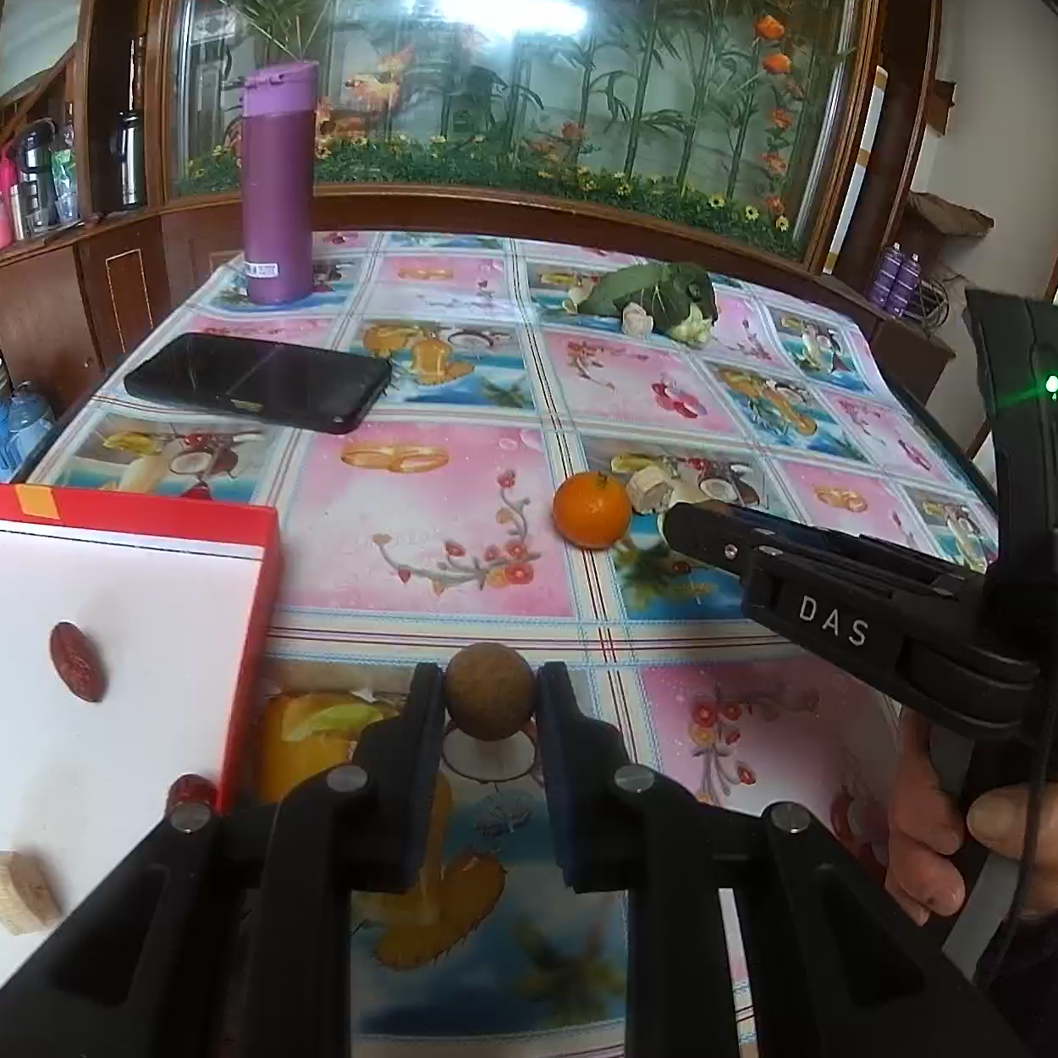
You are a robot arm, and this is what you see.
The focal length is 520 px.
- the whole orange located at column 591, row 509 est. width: 3.4 centimeters
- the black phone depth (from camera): 27.8 centimeters
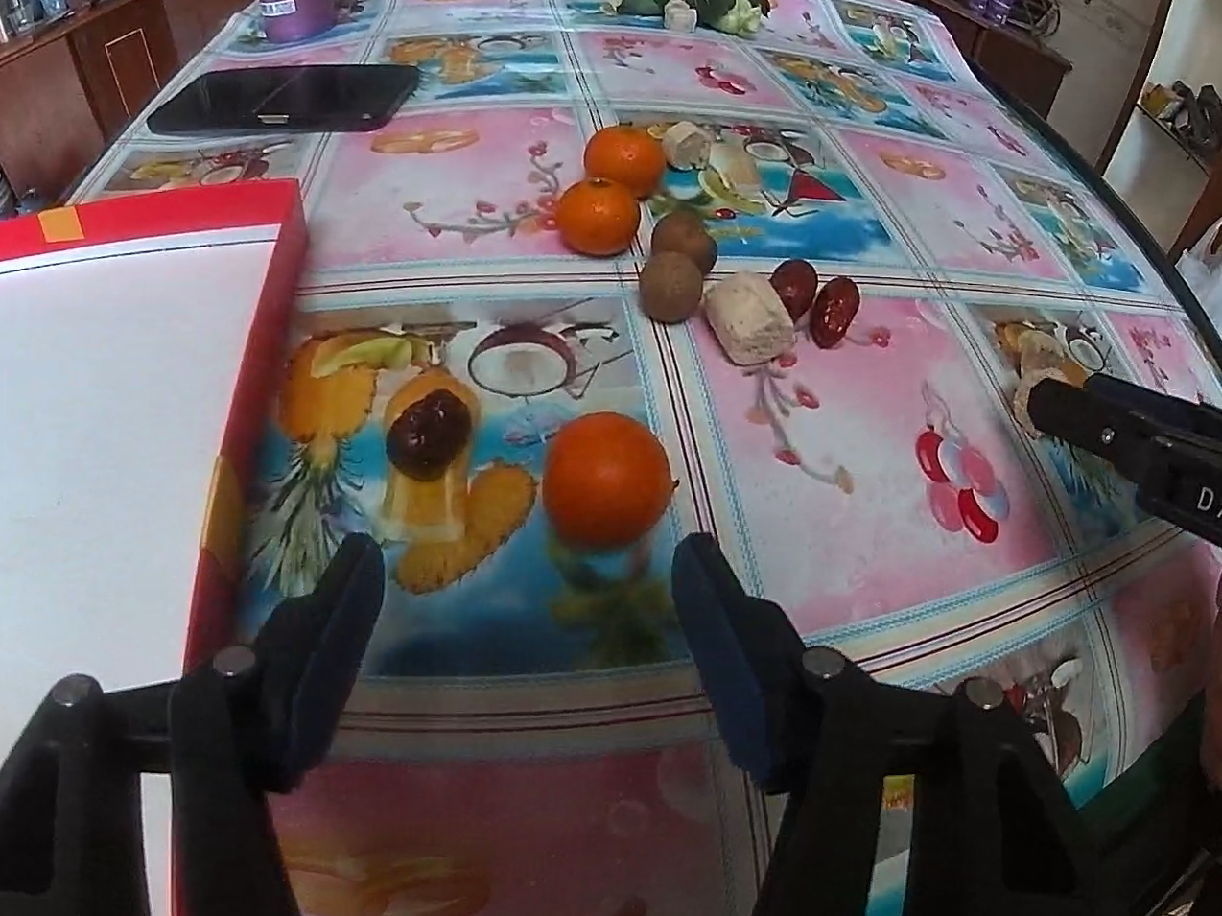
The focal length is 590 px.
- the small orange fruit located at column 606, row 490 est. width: 3.1 centimeters
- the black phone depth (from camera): 29.6 centimeters
